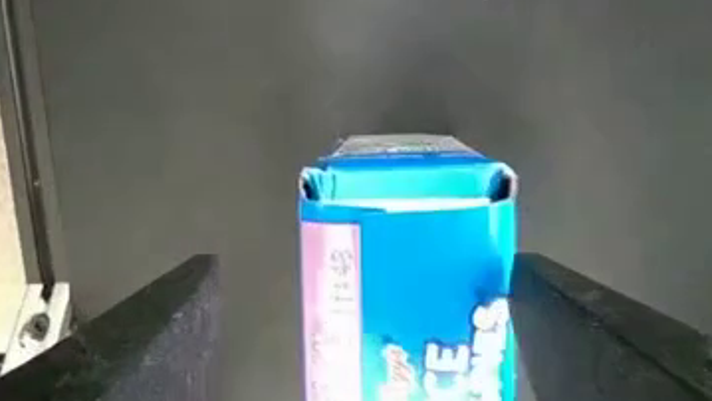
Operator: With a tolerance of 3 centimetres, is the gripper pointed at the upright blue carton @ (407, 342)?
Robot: Yes
